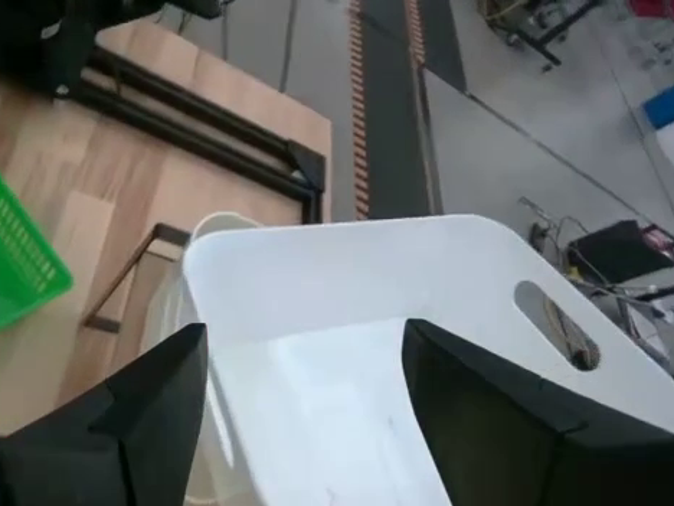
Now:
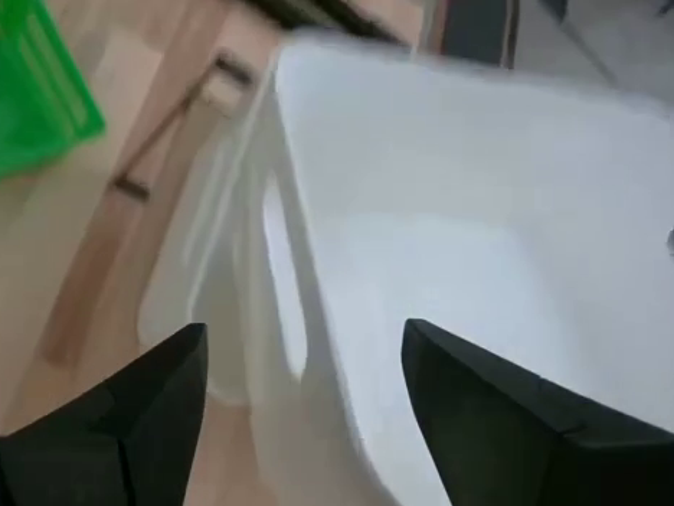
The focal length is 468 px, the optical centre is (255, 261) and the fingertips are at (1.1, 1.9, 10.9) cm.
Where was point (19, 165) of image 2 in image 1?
[2, 327]
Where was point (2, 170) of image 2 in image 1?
out of view
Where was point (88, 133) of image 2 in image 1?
[58, 287]
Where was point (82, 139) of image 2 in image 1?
[53, 293]
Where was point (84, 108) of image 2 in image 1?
[52, 268]
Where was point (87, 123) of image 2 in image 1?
[55, 279]
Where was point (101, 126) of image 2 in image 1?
[68, 280]
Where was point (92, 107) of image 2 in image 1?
[59, 266]
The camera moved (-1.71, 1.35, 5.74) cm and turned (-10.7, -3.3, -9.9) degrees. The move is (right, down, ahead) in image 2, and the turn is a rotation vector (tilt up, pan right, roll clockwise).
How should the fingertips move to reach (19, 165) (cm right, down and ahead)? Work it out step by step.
Match in image 1: (2, 327)
Lens distortion: small
Without the rotation = (2, 327) rotated by (10.7, 3.3, 9.9) degrees = (36, 198)
Parallax in y = 198 − 165 = 33 px
Pixels from centre = 198 − 261 = -63 px
Depth = (focal length × move down − pixels from centre × move ahead) / parallax = (468 × 1.35 − (-63) × 5.74) / 33 = (631.8 − (-361.62)) / 33 = 993.42 / 33 = 30.1 cm
Right of the camera ≈ -15.4 cm
Down from the camera ≈ -6.3 cm
Offset = (right, down, depth) − fingertips = (-15.4, -6.3, 30.1) − (1.1, 1.9, 10.9) = (-16.5, -8.2, 19.2) cm
If I closed now, would that point be between the fingertips? no
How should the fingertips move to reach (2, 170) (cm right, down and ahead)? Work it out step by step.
Match in image 1: out of view, so can't triangulate
Depth by eye ≈ 28.7 cm
Right of the camera ≈ -15.7 cm
Down from the camera ≈ -5.6 cm
Offset = (right, down, depth) − fingertips = (-15.7, -5.6, 28.7) − (1.1, 1.9, 10.9) = (-16.8, -7.5, 17.8) cm
If I closed now, would that point be between the fingertips? no
